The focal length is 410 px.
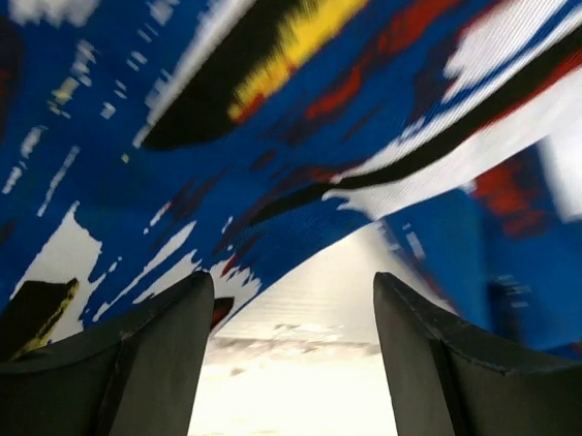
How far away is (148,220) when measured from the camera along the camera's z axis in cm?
16.7

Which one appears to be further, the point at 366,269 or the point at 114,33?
the point at 366,269

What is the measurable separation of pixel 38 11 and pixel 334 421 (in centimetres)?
28.5

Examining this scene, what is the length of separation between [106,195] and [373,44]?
112 mm

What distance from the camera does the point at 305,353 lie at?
0.791 ft

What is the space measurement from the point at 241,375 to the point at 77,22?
195 millimetres

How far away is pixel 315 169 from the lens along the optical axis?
0.472 ft

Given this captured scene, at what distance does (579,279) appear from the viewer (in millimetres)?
168

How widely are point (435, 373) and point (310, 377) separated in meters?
0.191

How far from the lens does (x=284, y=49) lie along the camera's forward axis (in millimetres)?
119

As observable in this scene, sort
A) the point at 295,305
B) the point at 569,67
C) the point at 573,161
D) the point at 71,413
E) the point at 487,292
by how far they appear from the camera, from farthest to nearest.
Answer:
the point at 295,305 → the point at 487,292 → the point at 573,161 → the point at 569,67 → the point at 71,413

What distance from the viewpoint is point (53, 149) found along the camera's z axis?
14.6cm

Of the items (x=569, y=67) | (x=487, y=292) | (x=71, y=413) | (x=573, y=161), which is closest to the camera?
(x=71, y=413)

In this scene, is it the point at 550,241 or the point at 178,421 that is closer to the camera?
the point at 178,421

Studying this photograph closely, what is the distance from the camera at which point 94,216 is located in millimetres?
163

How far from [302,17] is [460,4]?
4.1 cm

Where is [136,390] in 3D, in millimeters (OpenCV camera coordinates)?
(-33, 37, 85)

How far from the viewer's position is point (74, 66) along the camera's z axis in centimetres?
13.2

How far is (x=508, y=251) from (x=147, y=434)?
0.502ft

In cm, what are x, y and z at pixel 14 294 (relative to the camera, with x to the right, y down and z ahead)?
(-11.6, 3.2, 17.2)

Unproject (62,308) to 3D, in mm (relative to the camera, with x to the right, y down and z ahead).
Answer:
(-100, 40, 179)

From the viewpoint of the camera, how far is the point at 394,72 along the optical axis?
0.116 meters

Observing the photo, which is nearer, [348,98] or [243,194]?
[348,98]
